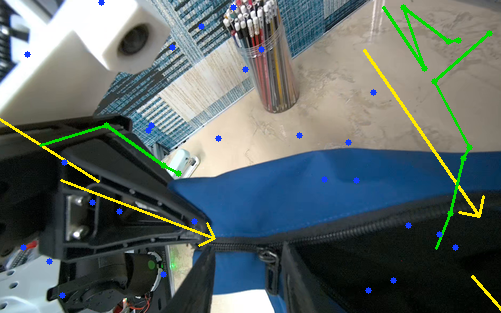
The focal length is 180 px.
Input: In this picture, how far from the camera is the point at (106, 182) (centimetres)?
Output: 9.2
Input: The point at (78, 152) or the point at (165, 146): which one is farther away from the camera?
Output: point at (165, 146)
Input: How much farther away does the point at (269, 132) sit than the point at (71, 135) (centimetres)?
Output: 28.4
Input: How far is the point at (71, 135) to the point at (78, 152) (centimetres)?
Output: 1.7
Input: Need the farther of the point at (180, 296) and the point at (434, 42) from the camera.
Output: point at (434, 42)
